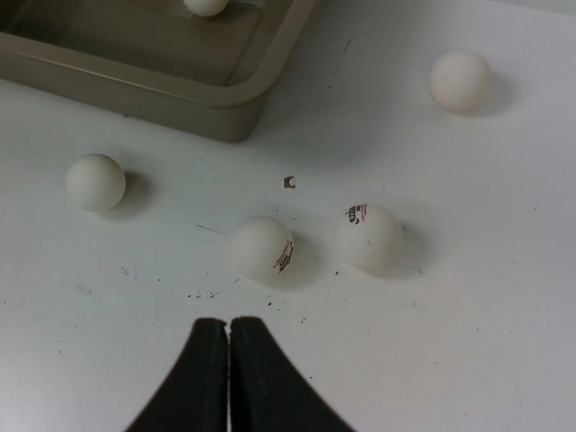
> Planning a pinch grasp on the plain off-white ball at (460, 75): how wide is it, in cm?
Approximately 3.9cm.
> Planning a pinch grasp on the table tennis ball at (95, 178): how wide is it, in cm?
Approximately 3.8cm.
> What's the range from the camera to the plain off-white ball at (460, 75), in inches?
Approximately 15.1in.
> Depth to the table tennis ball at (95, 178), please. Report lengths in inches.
Approximately 15.0in.
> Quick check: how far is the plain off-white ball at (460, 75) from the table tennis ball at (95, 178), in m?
Approximately 0.247m.
